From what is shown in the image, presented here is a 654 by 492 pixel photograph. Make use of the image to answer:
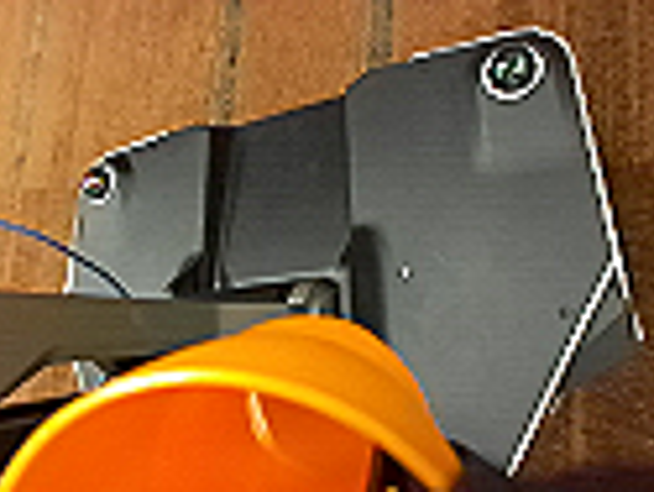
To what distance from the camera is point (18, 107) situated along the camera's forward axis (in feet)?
4.04

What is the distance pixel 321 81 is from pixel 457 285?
56.2cm

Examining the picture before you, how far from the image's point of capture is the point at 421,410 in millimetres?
111

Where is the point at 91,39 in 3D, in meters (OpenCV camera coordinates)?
(-0.561, -0.495, 1.150)

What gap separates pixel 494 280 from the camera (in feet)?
1.39

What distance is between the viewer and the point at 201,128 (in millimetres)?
614

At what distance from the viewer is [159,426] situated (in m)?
0.14

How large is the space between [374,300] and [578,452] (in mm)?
403

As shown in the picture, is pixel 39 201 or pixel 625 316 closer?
pixel 625 316

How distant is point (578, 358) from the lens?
37.4 centimetres

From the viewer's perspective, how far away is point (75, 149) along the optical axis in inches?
43.94

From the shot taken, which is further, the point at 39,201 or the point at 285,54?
the point at 39,201

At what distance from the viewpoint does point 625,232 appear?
0.63 meters

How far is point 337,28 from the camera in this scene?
2.842 feet

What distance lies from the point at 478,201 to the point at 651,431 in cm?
41.5

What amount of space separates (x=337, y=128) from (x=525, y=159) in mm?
217

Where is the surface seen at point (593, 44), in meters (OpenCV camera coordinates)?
(0.391, -0.296, 0.678)

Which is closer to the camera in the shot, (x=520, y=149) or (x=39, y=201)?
(x=520, y=149)

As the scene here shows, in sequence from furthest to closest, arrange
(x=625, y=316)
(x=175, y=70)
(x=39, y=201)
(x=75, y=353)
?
1. (x=39, y=201)
2. (x=175, y=70)
3. (x=625, y=316)
4. (x=75, y=353)

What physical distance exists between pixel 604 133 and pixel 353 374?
69.9 centimetres

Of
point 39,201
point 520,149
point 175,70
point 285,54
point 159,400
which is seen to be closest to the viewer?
point 159,400

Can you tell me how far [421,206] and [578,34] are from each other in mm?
452

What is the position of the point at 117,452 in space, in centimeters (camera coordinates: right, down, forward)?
(-5.4, 5.3, 12.4)
